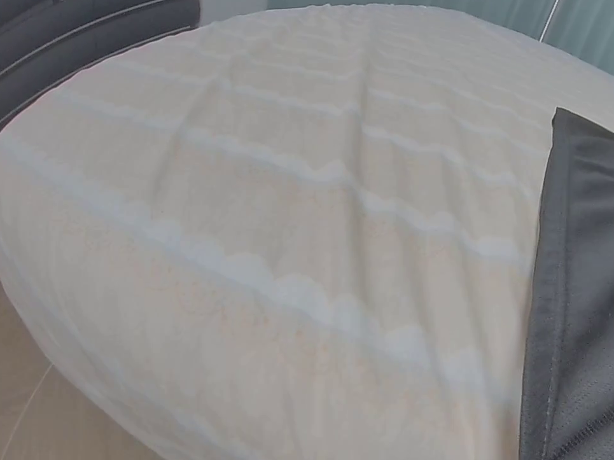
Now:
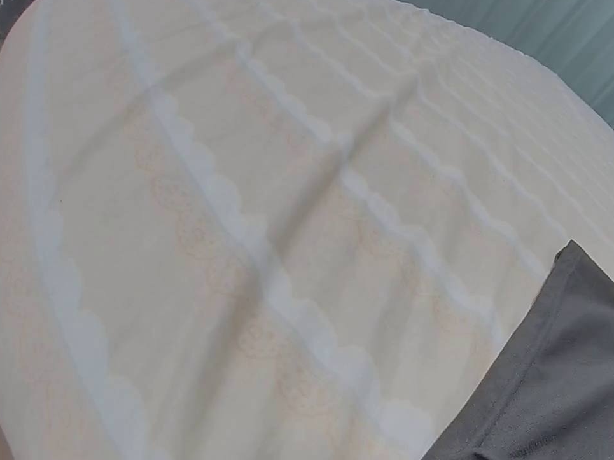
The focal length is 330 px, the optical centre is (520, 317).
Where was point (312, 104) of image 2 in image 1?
[308, 97]
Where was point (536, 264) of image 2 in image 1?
[530, 149]
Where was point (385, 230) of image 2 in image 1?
[416, 153]
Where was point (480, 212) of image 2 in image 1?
[471, 127]
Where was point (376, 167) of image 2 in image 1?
[384, 120]
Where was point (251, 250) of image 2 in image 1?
[338, 185]
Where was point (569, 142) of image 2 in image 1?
[507, 62]
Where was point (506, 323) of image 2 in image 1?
[529, 185]
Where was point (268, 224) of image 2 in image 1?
[339, 169]
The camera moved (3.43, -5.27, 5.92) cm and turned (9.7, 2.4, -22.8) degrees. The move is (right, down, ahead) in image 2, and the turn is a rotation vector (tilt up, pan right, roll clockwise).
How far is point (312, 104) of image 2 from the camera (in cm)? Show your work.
In image 1: (308, 97)
Lens distortion: too large to triangulate
Depth by eye: about 17.4 cm
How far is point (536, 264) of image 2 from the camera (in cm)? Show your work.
In image 1: (530, 149)
Lens distortion: too large to triangulate
Depth by eye: about 24.1 cm
